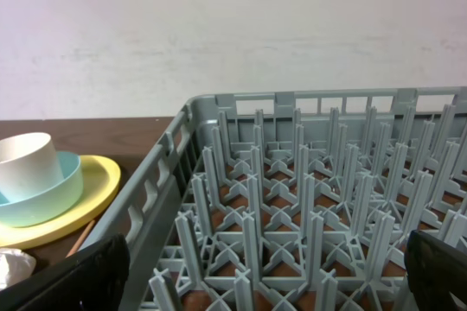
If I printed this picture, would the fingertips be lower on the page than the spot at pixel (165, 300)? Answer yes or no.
No.
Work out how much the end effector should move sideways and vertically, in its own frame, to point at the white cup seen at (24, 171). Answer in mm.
Left: 272 millimetres, down: 78 millimetres.
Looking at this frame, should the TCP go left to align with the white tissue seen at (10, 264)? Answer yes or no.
Yes.
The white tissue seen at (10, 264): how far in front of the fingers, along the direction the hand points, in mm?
117 millimetres.
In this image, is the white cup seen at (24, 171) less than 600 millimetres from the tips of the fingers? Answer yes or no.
Yes.
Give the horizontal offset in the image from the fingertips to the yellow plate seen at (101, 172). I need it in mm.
Left: 245 millimetres.
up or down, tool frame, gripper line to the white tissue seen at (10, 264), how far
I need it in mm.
Down: 127 millimetres.
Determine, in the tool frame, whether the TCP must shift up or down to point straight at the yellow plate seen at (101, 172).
Down.
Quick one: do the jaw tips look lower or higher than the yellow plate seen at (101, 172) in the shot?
Lower.
